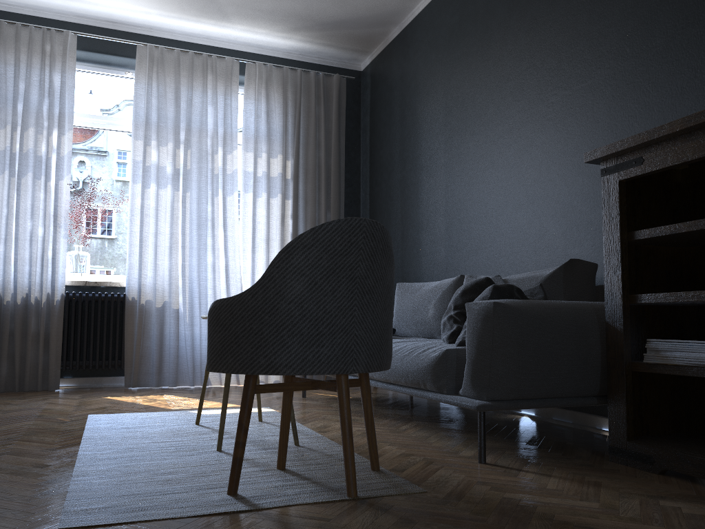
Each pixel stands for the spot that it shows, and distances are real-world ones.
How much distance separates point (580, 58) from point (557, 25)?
306 millimetres

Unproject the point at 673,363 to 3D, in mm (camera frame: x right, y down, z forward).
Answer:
(1077, 299, 2047)

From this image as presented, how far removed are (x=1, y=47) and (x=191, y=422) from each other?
3.39 m

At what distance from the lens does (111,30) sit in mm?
5078

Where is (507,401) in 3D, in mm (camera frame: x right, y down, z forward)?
(570, 466, 2243)

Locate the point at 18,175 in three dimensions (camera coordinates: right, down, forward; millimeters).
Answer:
(-2487, -737, 4551)

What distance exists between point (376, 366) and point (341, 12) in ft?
12.6

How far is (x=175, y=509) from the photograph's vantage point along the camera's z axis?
163 cm

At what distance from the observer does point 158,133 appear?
4950 millimetres

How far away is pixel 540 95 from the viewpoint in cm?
337

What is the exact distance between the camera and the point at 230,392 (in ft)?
14.8

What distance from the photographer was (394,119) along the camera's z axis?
203 inches

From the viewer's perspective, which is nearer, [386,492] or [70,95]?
[386,492]

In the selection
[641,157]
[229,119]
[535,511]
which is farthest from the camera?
[229,119]

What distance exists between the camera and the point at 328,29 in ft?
17.0

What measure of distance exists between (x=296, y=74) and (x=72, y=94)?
1860mm

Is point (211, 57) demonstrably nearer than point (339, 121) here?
Yes

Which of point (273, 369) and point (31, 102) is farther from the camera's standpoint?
point (31, 102)

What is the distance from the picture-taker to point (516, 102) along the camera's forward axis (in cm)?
358

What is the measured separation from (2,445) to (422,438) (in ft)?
5.76

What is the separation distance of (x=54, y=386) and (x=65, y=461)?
8.61ft

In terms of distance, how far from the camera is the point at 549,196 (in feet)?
10.7

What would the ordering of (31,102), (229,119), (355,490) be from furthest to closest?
(229,119)
(31,102)
(355,490)
